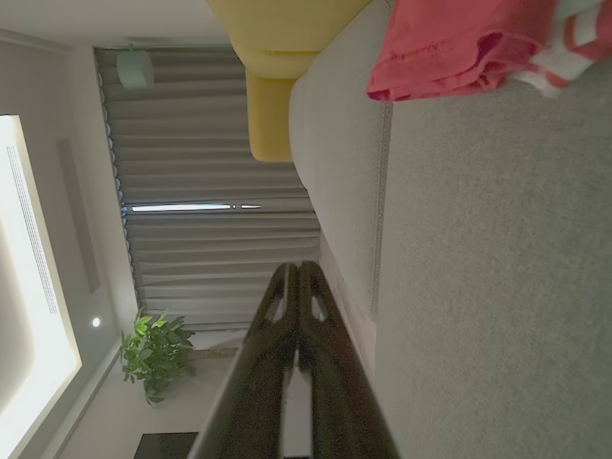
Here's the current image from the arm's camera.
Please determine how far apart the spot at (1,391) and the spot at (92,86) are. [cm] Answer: 256.7
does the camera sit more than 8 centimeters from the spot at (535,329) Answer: Yep
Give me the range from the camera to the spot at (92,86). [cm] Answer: 333.2
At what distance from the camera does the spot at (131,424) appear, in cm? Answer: 298.0
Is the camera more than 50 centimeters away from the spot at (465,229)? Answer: Nope
